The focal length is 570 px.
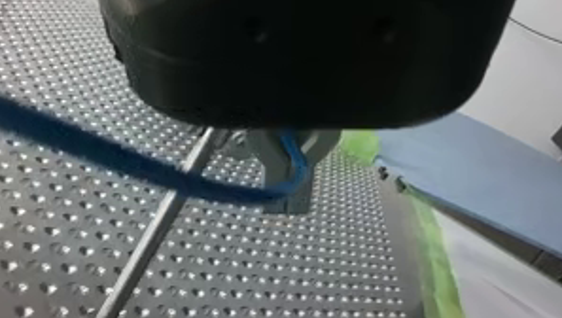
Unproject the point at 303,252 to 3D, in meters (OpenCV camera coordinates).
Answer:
(0.017, 0.070, 0.430)

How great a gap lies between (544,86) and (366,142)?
0.756 metres

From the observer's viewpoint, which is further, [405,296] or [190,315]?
[405,296]

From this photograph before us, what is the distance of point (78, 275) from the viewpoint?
0.868 feet

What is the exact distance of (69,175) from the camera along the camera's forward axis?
342 mm

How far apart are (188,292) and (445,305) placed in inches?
10.81

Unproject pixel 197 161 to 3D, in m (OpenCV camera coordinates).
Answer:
(-0.031, 0.001, 0.211)

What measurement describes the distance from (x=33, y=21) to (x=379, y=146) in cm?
55.6

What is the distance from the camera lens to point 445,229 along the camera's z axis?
29.46 inches

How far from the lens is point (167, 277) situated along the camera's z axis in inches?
12.09

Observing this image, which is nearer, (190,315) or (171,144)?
(190,315)

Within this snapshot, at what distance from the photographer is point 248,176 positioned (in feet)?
1.674

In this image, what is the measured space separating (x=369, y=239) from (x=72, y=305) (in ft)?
1.130

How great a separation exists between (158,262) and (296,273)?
0.115m

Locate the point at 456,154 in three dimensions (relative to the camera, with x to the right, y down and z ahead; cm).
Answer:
(32.1, -0.8, 107.9)

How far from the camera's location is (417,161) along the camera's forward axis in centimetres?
95.7

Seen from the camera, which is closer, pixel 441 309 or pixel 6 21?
pixel 441 309

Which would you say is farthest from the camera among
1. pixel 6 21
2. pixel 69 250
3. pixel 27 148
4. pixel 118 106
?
pixel 6 21

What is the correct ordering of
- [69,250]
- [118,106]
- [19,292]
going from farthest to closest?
[118,106], [69,250], [19,292]

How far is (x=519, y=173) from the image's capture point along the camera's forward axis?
1.134 meters

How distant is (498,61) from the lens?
1.412 metres

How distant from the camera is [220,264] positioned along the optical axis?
0.347m

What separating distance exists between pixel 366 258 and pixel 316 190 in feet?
0.381
